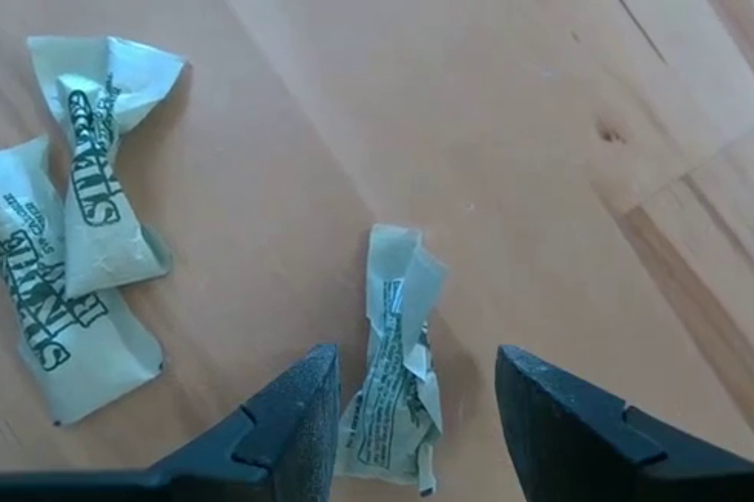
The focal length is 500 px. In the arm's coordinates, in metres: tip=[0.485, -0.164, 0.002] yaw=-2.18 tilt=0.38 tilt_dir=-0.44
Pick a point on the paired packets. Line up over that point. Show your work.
Paired packets: pixel (71, 252)
Spot straight below the gripper: (424, 362)
Offset right in the image ~ -0.074 m
Offset up in the image ~ 0.024 m
Image right, in the arm's axes = (cos(yaw), sin(yaw)) = (cos(-2.18), sin(-2.18)) = (-0.572, -0.820)
Image up, in the arm's axes = (-sin(yaw), cos(yaw)) = (0.820, -0.572)
Move = offset right * image right + offset up * image up = -0.074 * (-0.572, -0.820) + 0.024 * (0.820, -0.572) = (0.062, 0.047) m
Target = tip + move = (0.485, -0.164) + (0.062, 0.047) = (0.547, -0.117) m
Distance to move = sqrt(0.062**2 + 0.047**2) = 0.078 m
Lined up already (within 0.02 m)? 0.078 >= 0.02, so no
